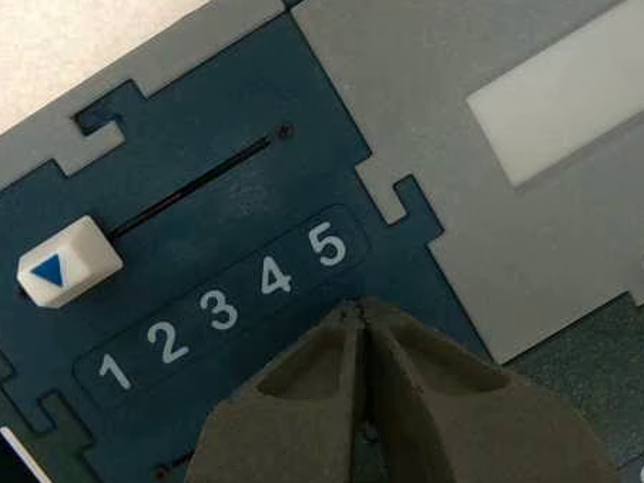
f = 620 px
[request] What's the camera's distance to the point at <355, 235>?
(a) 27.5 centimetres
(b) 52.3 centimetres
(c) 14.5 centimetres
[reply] (c)
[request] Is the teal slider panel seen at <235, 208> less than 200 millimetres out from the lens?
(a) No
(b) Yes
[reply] (b)
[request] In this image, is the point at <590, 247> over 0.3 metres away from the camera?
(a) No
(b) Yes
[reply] (a)
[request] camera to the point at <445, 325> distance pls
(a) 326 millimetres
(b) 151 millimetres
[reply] (b)
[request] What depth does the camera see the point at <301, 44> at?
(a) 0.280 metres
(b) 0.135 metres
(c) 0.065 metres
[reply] (b)
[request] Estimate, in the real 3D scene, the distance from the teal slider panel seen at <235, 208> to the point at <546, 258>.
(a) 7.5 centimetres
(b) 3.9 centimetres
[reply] (a)
